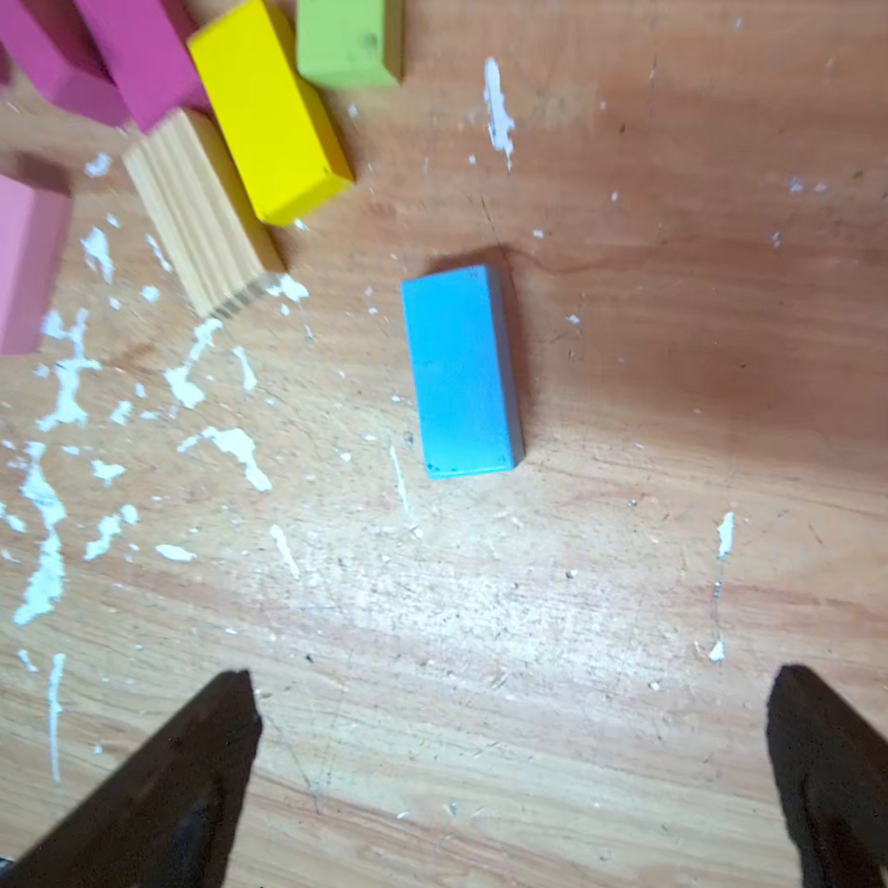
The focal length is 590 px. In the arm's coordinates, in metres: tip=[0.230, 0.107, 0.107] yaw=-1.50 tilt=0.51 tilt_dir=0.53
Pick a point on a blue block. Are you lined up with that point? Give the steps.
Blue block: at (464, 368)
Where the gripper would land: (592, 538)
Offset right in the image ≈ -0.037 m
Offset up in the image ≈ 0.050 m
Image right, in the arm's axes = (cos(yaw), sin(yaw)) = (cos(-1.50), sin(-1.50)) = (0.071, -0.997)
Image up, in the arm's axes = (-sin(yaw), cos(yaw)) = (0.997, 0.071)
Move = offset right × image right + offset up × image up = -0.037 × (0.071, -0.997) + 0.050 × (0.997, 0.071) = (0.047, 0.040) m
New position = tip + move = (0.230, 0.107) + (0.047, 0.040) = (0.277, 0.147) m
Distance to move = √(0.047² + 0.040²) = 0.062 m
Lined up (within 0.02 m)? 0.062 ≥ 0.02, so no
